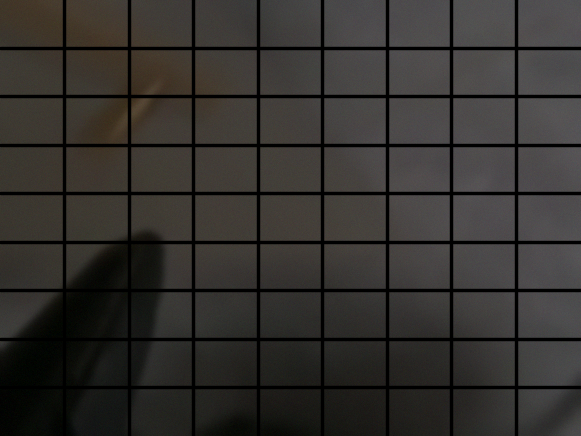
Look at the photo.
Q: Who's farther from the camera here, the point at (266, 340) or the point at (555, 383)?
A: the point at (266, 340)
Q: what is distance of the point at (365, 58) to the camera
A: 79.8 cm
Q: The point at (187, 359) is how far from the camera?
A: 84.5 cm
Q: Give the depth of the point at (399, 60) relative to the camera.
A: 78.8 cm
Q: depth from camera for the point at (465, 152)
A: 76.2 cm
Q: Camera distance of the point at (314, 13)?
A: 81.4 cm
